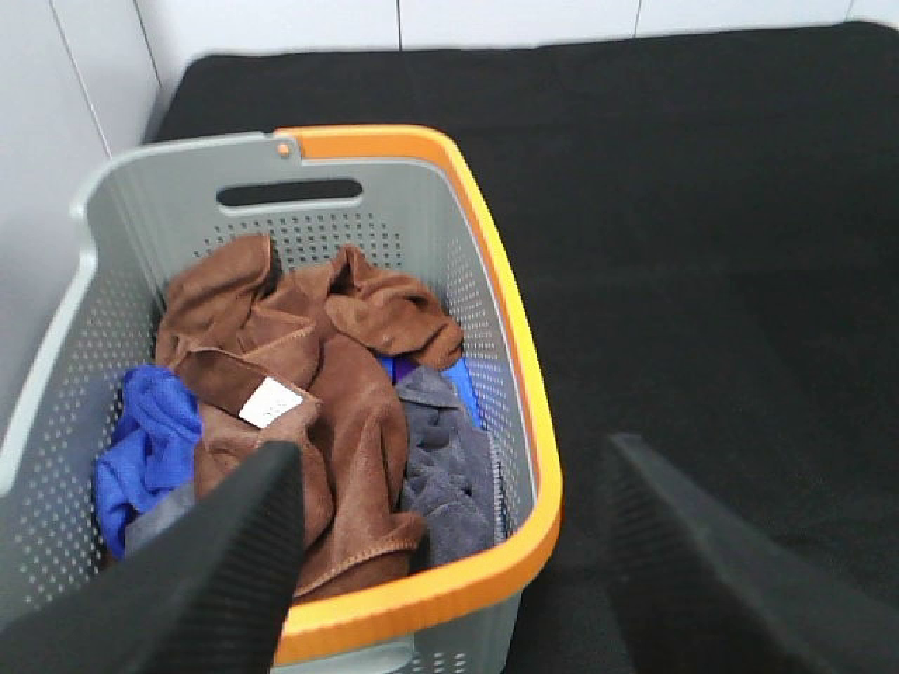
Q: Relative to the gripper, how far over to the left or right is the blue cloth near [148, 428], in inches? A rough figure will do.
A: 7 inches to the left.
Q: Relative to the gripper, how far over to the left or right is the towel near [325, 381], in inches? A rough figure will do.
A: 3 inches to the left.
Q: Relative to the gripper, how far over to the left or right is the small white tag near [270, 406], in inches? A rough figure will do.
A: 4 inches to the left.
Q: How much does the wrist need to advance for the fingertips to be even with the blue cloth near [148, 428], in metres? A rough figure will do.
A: Approximately 0.30 metres.
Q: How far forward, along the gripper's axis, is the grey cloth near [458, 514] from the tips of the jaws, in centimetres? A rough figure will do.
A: Approximately 22 centimetres.
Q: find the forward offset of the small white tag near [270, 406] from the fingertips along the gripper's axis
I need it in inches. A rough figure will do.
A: Approximately 10 inches.
